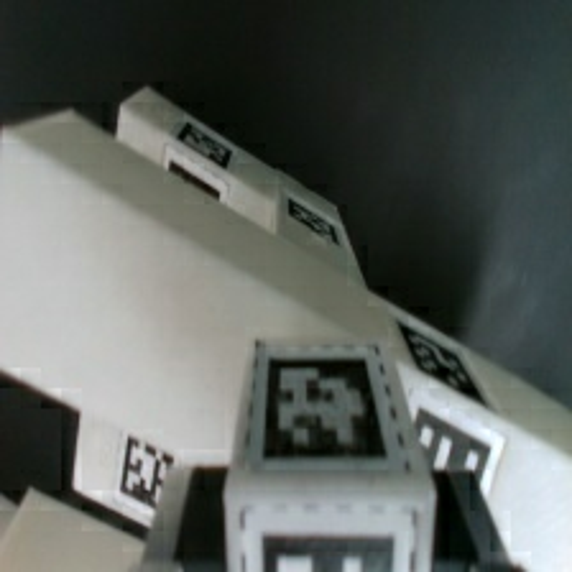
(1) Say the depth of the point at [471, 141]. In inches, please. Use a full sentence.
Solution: The camera sees the point at [471, 141] at a depth of 7.3 in.
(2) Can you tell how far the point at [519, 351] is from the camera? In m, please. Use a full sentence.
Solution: The z-distance from the camera to the point at [519, 351] is 0.204 m.
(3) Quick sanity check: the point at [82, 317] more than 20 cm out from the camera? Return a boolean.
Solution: False
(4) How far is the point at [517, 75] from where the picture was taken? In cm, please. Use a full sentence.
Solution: The camera is separated from the point at [517, 75] by 18.1 cm.
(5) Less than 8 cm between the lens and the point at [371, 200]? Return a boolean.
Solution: False
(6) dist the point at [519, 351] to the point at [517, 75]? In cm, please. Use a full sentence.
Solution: Measured in 3D, the distance from the point at [519, 351] to the point at [517, 75] is 7.6 cm.
